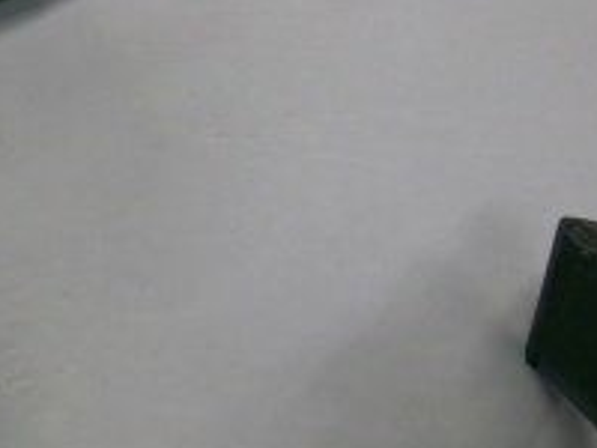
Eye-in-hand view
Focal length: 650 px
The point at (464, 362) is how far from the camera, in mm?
103 mm

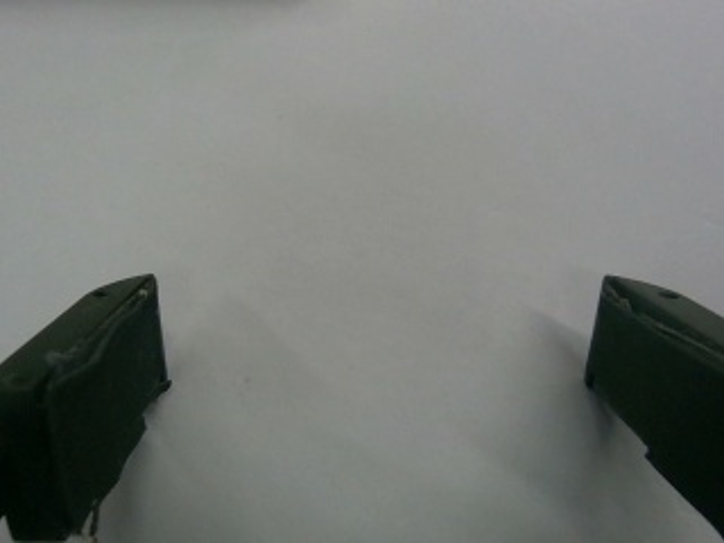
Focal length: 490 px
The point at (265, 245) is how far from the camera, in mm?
118 mm

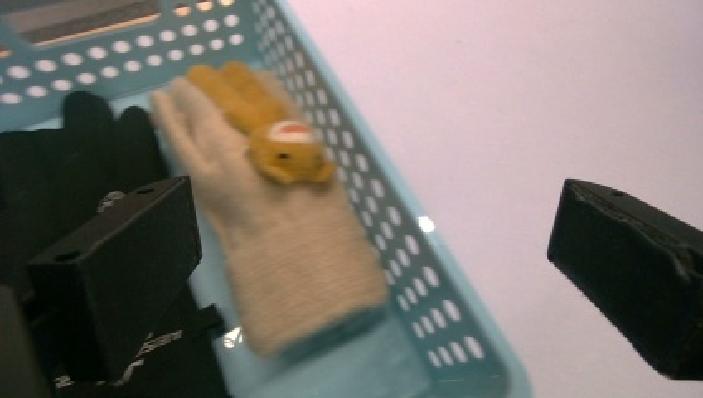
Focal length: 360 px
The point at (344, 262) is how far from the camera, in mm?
173 mm

